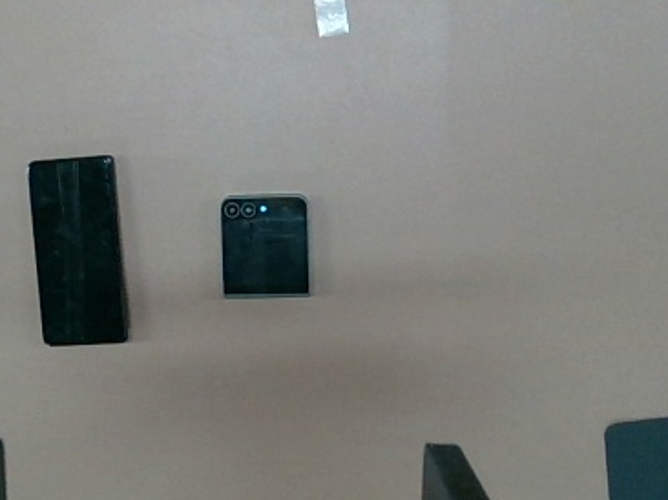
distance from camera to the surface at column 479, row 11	56.1 centimeters
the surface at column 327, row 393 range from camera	61.2 centimeters
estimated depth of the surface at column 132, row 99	55.9 centimeters
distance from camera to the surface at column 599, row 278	60.5 centimeters
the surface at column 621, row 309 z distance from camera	61.1 centimeters
